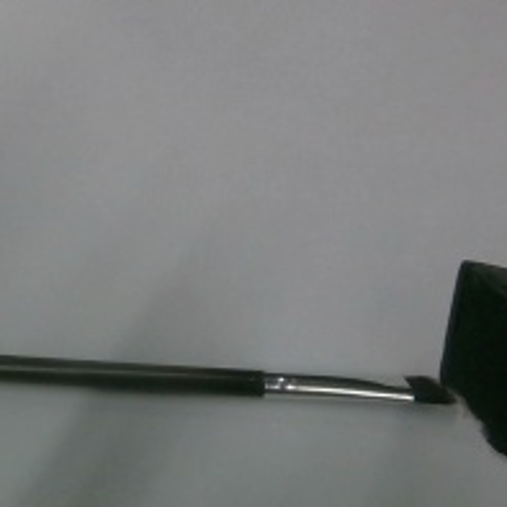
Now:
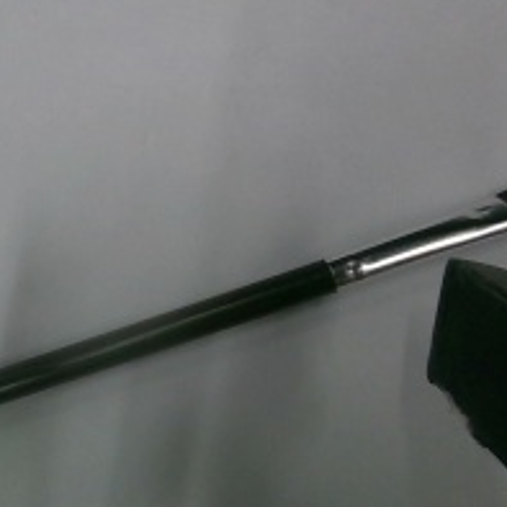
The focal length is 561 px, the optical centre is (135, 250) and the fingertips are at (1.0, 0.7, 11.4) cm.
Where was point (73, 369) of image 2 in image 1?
[32, 374]
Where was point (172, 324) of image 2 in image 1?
[125, 371]
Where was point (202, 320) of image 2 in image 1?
[148, 377]
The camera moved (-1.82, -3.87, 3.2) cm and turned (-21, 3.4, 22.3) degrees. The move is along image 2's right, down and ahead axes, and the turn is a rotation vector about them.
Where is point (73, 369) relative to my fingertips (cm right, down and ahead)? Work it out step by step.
In image 1: (32, 374)
Lens distortion: small
Without the rotation = (32, 374) rotated by (21, -3.4, -22.3) degrees = (15, 207)
Parallax in y = 207 - 369 = -162 px
Pixels from centre = 207 - 250 = -43 px
Depth = (focal length * move down - pixels from centre * move ahead) / parallax = (561 * (-3.87) - (-43) * 3.2) / (-162) = (-2171.07 - (-137.6)) / (-162) = -2033.47 / (-162) = 12.6 cm
Right of the camera = (x - centre x) * depth / focal length = (73 - 135) * 12.6 / 561 = -1.4 cm
Down from the camera = (y - centre y) * depth / focal length = (369 - 250) * 12.6 / 561 = 2.7 cm
Offset = (right, down, depth) - fingertips = (-1.4, 2.7, 12.6) - (1.0, 0.7, 11.4) = (-2.4, 2.0, 1.2) cm
Between the fingers? no
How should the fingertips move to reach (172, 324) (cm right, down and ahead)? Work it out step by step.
In image 1: (125, 371)
Lens distortion: small
Without the rotation = (125, 371) rotated by (21, -3.4, -22.3) degrees = (99, 169)
Parallax in y = 169 - 324 = -155 px
Pixels from centre = 169 - 250 = -81 px
Depth = (focal length * move down - pixels from centre * move ahead) / parallax = (561 * (-3.87) - (-81) * 3.2) / (-155) = (-2171.07 - (-259.2)) / (-155) = -1911.87 / (-155) = 12.3 cm
Right of the camera = (x - centre x) * depth / focal length = (172 - 135) * 12.3 / 561 = 0.8 cm
Down from the camera = (y - centre y) * depth / focal length = (324 - 250) * 12.3 / 561 = 1.6 cm
Offset = (right, down, depth) - fingertips = (0.8, 1.6, 12.3) - (1.0, 0.7, 11.4) = (-0.2, 0.9, 0.9) cm
Between the fingers? maybe
